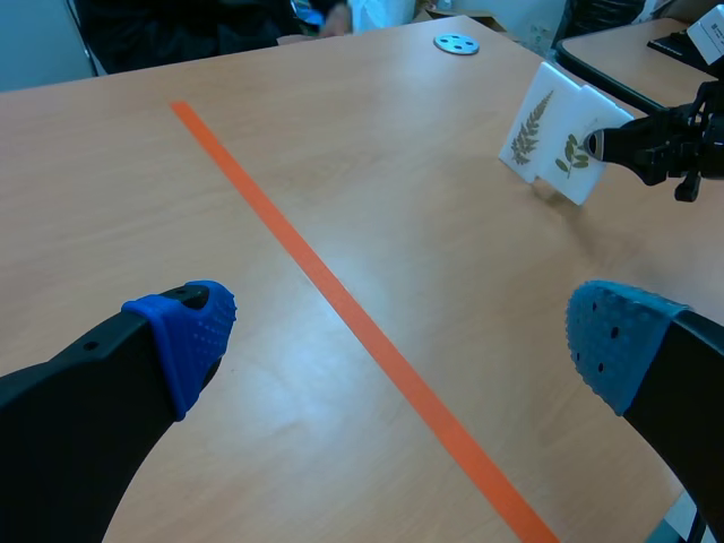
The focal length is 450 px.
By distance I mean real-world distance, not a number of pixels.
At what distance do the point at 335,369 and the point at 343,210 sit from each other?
0.535 ft

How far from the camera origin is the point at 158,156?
0.43m

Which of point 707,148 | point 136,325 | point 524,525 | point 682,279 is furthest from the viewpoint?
point 682,279

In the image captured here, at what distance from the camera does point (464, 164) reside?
0.48 meters

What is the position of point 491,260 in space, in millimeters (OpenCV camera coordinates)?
(113, -17, 400)

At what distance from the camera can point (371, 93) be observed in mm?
555

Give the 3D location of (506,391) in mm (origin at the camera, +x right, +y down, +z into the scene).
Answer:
(101, 81, 320)

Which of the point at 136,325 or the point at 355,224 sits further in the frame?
the point at 355,224

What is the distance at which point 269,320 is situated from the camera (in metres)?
0.33

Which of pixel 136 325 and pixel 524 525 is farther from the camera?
pixel 524 525

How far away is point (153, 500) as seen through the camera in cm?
25.0

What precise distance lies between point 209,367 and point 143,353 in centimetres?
2.3

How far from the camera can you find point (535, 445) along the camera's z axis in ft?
0.98

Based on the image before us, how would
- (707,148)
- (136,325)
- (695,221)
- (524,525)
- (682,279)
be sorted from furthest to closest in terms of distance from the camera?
(695,221) → (682,279) → (707,148) → (524,525) → (136,325)

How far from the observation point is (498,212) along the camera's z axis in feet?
1.45

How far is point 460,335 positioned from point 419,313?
0.04 meters

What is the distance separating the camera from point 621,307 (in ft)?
0.29

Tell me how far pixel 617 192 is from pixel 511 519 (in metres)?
0.38

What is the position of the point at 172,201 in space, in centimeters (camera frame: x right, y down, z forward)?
(-17.3, -7.0, 39.7)

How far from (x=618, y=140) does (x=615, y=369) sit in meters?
0.35

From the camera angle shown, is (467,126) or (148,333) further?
(467,126)

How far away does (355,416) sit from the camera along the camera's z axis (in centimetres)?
29.6

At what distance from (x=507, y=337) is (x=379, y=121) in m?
0.30
